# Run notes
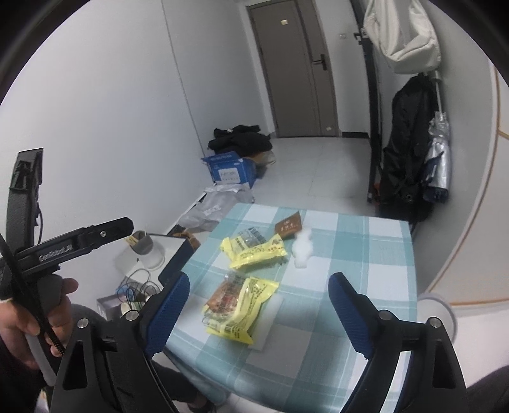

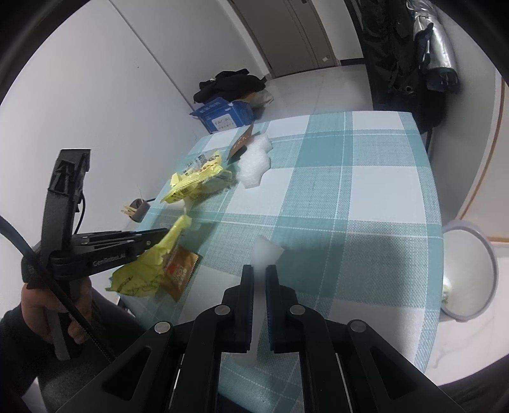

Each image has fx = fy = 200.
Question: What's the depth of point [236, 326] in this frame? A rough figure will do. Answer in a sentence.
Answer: It's 7 cm away.

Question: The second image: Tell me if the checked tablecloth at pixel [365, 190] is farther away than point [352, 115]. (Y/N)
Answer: N

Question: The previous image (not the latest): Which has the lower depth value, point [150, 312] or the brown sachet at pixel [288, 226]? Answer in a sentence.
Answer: I'd say point [150, 312].

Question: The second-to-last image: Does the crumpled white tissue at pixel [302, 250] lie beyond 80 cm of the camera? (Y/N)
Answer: N

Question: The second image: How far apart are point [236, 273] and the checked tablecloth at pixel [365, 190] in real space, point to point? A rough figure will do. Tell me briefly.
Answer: Roughly 15 cm.

